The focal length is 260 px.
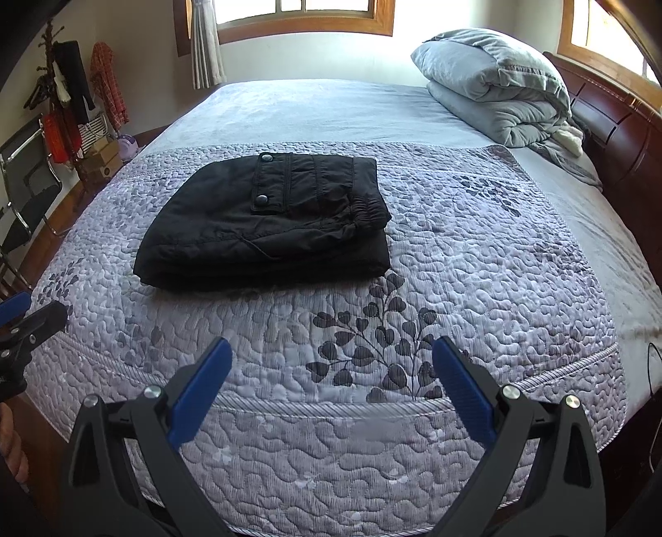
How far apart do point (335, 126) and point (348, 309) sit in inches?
24.43

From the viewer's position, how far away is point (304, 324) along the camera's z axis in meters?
0.278

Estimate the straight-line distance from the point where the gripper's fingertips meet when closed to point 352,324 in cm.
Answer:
15.2

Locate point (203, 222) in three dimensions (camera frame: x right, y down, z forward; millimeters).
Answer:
(-165, -64, 292)

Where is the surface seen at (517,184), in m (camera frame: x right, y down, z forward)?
(0.474, -0.225, 0.497)

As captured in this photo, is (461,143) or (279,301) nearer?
(279,301)

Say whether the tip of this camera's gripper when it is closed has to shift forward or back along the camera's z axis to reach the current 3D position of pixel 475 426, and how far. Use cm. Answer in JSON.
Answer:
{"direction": "back", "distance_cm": 6.1}

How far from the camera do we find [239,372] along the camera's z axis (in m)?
0.242

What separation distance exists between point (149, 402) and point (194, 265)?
219mm

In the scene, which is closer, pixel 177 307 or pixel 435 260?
pixel 177 307

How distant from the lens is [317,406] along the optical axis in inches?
8.95

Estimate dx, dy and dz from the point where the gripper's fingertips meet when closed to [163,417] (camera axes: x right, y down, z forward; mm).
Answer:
(-57, 12, -69)

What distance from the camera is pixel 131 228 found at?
0.381m

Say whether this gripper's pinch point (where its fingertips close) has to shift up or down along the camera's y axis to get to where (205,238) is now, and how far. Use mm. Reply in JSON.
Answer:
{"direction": "up", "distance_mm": 75}

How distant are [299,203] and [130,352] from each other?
11.62 inches

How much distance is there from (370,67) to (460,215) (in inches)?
66.37

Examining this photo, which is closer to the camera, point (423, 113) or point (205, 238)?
point (205, 238)

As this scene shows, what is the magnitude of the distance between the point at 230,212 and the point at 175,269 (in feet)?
0.339

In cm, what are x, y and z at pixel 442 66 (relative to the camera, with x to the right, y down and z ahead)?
(46.1, -86.6, 73.0)

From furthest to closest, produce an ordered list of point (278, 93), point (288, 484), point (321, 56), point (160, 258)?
point (321, 56), point (278, 93), point (160, 258), point (288, 484)

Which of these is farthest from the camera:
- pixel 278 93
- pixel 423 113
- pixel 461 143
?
pixel 278 93

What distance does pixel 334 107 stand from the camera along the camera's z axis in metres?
0.803

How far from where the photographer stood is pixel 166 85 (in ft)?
4.402

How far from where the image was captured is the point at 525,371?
0.773 ft

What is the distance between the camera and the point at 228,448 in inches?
7.52

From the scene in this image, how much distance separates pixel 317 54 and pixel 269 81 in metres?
0.605

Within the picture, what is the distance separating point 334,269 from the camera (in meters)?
0.296
